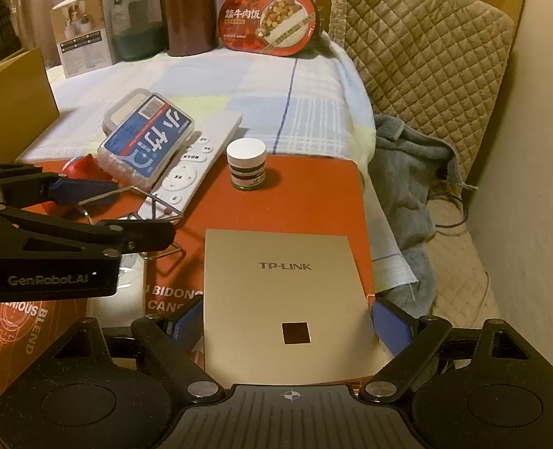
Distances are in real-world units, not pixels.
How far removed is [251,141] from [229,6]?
423 mm

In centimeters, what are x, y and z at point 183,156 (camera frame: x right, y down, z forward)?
(-8.2, -6.0, 25.7)

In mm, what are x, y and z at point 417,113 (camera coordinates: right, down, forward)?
(312, -249, 594)

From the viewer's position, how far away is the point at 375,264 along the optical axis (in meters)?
0.46

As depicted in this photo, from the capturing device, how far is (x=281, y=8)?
428mm

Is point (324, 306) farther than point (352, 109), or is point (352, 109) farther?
point (352, 109)

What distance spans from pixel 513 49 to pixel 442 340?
0.82m

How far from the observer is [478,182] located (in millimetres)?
707

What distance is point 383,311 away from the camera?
0.393 ft

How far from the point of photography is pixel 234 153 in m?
0.23

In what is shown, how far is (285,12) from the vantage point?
1.412ft

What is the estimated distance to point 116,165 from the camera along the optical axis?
219mm

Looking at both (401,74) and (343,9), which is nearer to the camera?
(343,9)

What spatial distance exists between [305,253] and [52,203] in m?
0.22

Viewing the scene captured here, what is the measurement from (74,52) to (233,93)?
44.7 centimetres

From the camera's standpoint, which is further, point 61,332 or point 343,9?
point 343,9

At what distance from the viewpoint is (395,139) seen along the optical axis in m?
0.58
